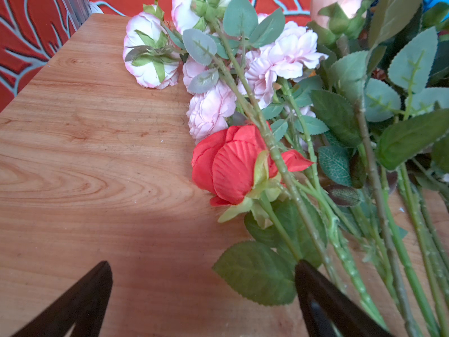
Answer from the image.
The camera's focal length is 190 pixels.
**Question:** Suppose the pale pink bloom near (146, 22) gets bumped leftward in the photo. Does that move it toward the centre? Answer in JSON.
**Answer:** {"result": "no"}

**Question:** Which of the gripper's sides, left or right, faces away from the pale pink bloom near (146, 22) from the wrist camera's view? Answer in JSON.
**Answer:** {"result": "right"}

**Question:** If this photo were converted to a disparity image with closer points shown lighter, which would be darker, the pale pink bloom near (146, 22) or the red rose near (224, 156)? Answer in JSON.
**Answer:** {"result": "the pale pink bloom"}

**Question:** Moving at the same steady speed straight from the camera, which could the gripper reach first, the pale pink bloom near (146, 22) or the red rose near (224, 156)? Answer in JSON.
**Answer:** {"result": "the red rose"}

**Question:** Using the usual image convention with the origin at the top-left corner, which has a smaller row index: the red rose near (224, 156) or the pale pink bloom near (146, 22)? Answer in JSON.
**Answer:** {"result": "the pale pink bloom"}

